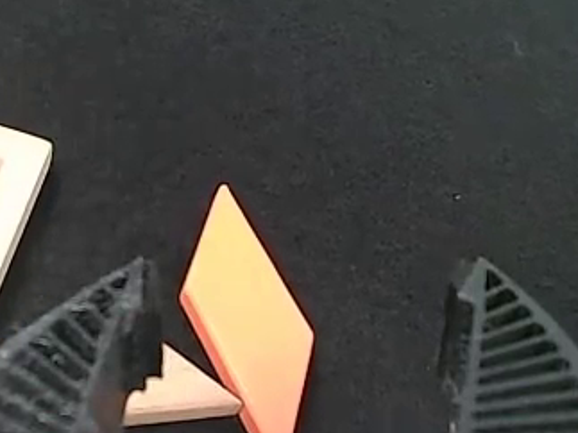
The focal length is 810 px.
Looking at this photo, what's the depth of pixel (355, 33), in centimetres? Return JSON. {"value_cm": 26.6}
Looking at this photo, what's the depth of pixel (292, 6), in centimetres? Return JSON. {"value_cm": 26.5}
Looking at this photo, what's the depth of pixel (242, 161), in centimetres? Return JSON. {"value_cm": 22.7}
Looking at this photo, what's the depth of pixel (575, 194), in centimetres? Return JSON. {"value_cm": 25.7}
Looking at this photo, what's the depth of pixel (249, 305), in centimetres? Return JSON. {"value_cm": 19.5}
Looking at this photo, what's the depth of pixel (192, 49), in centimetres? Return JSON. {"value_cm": 24.3}
